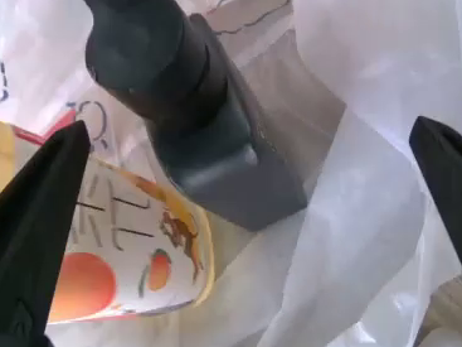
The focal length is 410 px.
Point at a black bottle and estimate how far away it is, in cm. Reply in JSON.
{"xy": [161, 66], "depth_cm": 10.2}
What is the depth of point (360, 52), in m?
0.190
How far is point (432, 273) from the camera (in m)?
0.134
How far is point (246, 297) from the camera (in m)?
0.196
